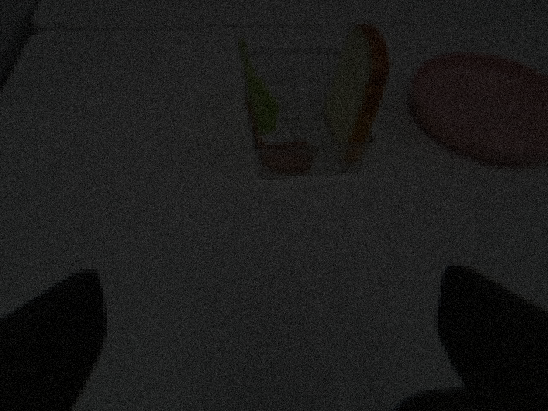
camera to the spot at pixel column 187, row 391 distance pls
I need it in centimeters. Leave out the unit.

33.1

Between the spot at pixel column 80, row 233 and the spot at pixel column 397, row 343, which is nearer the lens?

spot at pixel column 397, row 343

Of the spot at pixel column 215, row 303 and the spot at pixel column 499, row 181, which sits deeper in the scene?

spot at pixel column 499, row 181

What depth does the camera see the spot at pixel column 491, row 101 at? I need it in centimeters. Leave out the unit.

58.0

